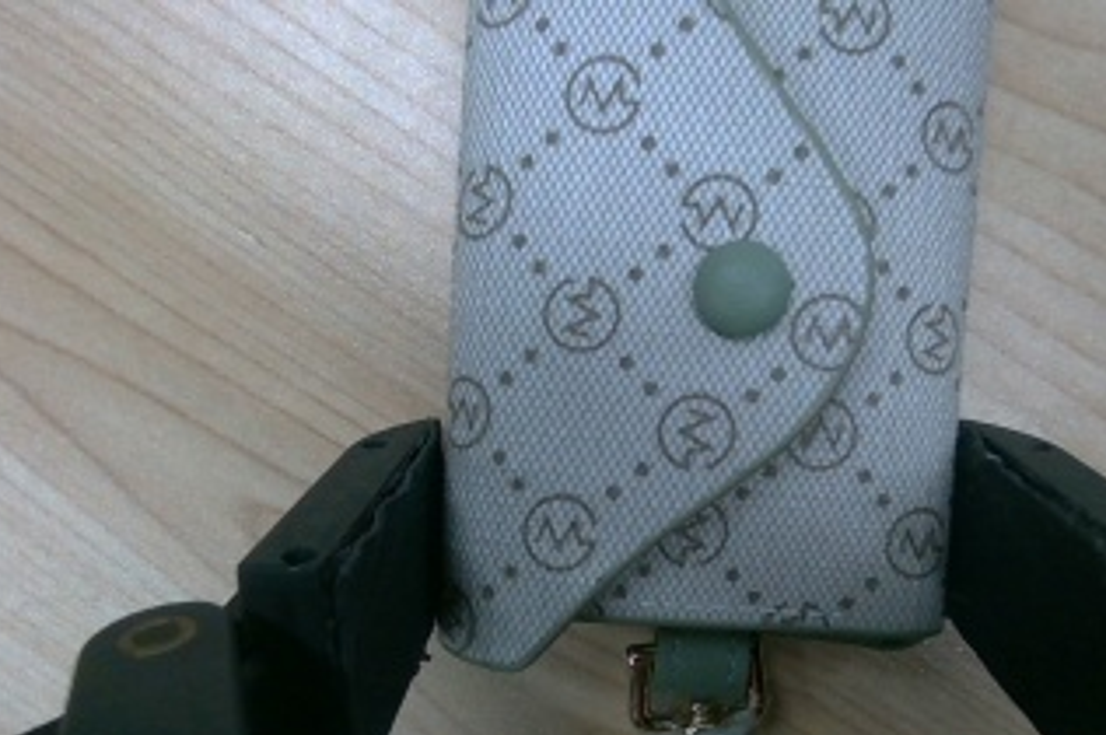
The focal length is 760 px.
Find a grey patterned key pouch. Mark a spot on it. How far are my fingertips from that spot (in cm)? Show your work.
Where the fingertips would meet: at (688, 478), depth ≈ 11.2 cm
Grey patterned key pouch: at (719, 148), depth ≈ 6.9 cm
Forward = object depth - fingertip depth = 6.9 - 11.2 = -4.3 cm
Right of the fingertips ≈ -0.1 cm
Down from the fingertips ≈ -3.3 cm
Distance = sqrt(forward^2 + right^2 + down^2) = sqrt((-4.3)^2 + (-0.1)^2 + (-3.3)^2) = 5.4 cm
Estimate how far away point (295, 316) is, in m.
0.108
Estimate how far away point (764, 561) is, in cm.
7.9
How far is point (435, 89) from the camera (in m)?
0.106
